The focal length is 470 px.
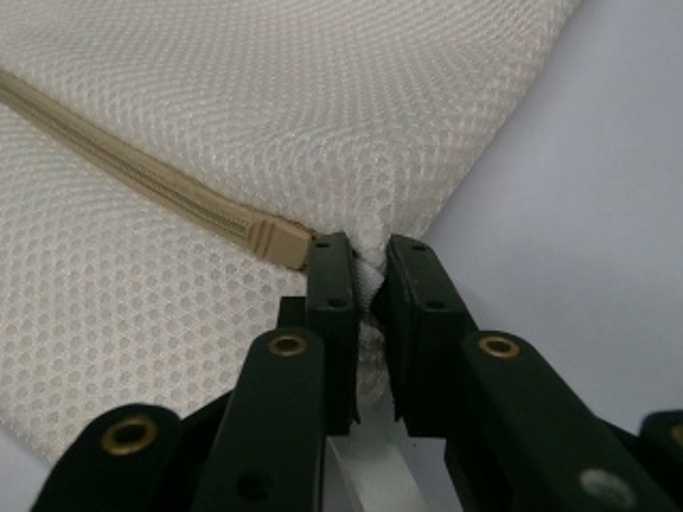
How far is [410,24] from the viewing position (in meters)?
0.16

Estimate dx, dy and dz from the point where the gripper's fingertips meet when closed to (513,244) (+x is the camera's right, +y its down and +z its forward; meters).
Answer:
(0.040, -0.010, 0.012)

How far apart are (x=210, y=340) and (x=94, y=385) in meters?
0.03

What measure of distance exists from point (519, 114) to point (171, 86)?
106 mm

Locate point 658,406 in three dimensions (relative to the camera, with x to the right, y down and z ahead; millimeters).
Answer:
(70, 33, 104)

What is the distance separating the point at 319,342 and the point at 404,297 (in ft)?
0.06

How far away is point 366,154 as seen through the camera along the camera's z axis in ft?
0.34

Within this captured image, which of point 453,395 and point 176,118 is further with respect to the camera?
point 176,118

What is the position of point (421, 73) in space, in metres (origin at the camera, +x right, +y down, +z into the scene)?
(0.024, -0.054, 0.138)

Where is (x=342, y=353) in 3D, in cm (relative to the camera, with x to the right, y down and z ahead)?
(0.0, 1.6, 7.5)

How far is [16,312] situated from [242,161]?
0.07 metres

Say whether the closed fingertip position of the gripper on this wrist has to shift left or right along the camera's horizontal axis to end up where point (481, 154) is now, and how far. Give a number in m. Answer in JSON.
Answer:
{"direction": "right", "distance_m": 0.033}

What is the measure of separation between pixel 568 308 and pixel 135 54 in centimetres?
16.1

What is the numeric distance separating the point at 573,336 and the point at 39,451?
12.3cm

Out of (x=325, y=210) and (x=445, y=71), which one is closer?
(x=325, y=210)

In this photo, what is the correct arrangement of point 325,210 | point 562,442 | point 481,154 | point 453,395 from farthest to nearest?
1. point 481,154
2. point 325,210
3. point 453,395
4. point 562,442

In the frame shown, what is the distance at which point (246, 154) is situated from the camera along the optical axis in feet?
0.39

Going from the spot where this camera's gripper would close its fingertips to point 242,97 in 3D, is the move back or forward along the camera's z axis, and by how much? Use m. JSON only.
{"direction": "forward", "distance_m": 0.027}

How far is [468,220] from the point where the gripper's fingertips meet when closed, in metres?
0.04

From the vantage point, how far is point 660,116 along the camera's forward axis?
5.51 inches

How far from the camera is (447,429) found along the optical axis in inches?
2.99

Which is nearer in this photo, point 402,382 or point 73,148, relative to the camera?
point 402,382

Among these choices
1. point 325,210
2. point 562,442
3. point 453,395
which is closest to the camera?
point 562,442

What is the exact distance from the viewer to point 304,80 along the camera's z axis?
147mm

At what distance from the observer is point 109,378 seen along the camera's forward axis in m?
0.10

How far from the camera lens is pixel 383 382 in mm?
93

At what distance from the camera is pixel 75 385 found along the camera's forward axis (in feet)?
0.32
